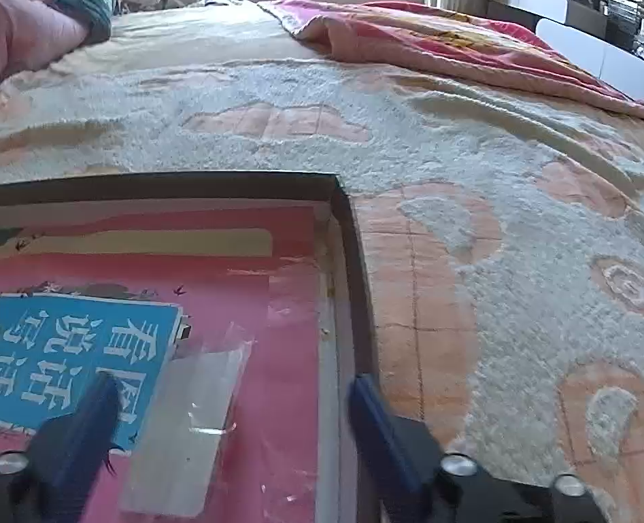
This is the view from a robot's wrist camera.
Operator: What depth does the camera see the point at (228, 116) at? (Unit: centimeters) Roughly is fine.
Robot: 40 centimeters
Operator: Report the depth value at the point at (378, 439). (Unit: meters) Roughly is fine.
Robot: 0.09 meters
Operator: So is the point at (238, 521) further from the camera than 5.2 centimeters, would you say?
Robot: Yep
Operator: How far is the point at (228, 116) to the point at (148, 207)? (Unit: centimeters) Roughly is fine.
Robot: 19 centimeters
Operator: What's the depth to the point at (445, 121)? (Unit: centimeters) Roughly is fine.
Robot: 43 centimeters
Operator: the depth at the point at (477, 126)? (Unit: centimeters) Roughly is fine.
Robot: 43 centimeters
